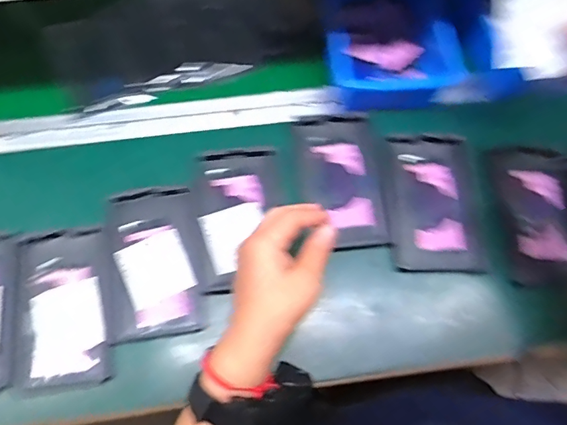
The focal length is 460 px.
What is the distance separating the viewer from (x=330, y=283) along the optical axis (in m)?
0.48

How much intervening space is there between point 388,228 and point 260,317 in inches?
8.30

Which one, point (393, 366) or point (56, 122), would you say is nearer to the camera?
point (393, 366)

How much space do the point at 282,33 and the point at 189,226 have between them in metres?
0.28

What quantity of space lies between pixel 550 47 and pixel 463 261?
8.84 inches

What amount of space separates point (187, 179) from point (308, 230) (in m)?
0.18

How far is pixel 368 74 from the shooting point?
1.858 feet

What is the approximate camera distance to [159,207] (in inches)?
19.74

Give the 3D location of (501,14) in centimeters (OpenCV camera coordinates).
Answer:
(20.9, -19.0, 45.0)

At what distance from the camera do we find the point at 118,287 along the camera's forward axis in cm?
47.1

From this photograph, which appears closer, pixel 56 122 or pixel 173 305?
pixel 173 305

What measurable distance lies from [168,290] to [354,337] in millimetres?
196

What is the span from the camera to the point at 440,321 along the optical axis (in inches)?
18.77

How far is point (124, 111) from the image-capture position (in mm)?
550

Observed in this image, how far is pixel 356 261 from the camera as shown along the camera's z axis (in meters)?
0.49

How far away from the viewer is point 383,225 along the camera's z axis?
50.7cm

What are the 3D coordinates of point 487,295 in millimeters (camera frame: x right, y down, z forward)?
(208, 85, 481)

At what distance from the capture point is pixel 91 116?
54.5 cm

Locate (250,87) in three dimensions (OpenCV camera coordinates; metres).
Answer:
(-0.045, -0.165, 0.609)

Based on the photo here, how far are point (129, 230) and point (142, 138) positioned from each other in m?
0.11

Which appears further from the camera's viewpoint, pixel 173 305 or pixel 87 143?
pixel 87 143
